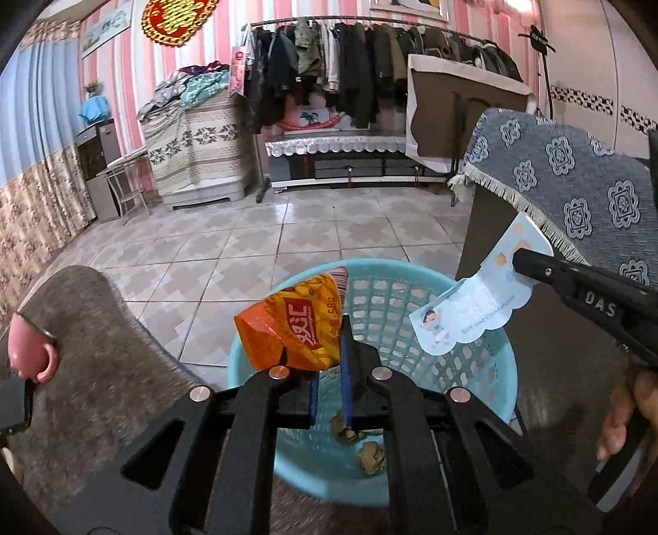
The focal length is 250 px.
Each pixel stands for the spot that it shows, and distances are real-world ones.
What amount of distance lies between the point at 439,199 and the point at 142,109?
2.32 meters

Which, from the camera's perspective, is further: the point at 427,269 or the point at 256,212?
the point at 256,212

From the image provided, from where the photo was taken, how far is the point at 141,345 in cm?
21.3

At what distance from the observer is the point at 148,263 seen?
3.961 feet

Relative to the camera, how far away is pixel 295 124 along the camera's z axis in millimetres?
1864

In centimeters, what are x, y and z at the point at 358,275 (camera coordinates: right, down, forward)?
(3.4, 1.6, 29.7)

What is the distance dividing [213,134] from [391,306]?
1739mm

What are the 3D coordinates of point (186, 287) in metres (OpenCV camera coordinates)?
(-0.653, 0.116, 1.032)

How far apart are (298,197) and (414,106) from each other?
3.307ft

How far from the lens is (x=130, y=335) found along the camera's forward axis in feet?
0.72

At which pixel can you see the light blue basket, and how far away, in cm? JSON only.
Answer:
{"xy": [490, 395], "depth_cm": 17.5}

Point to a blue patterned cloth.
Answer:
(576, 177)

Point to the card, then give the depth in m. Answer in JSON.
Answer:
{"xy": [473, 309], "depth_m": 0.180}

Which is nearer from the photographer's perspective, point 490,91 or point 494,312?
point 494,312

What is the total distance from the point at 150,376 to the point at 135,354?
1.48 inches

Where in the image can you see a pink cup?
[27, 352]

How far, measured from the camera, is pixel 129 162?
165.1 centimetres

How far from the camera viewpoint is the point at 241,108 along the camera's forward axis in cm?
148.8

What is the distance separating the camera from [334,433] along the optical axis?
0.32 metres

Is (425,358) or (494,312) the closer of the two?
(494,312)

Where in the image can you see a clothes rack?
(337, 17)

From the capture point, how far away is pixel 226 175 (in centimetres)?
168.1

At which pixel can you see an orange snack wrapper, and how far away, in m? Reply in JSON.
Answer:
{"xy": [294, 327], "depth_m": 0.100}
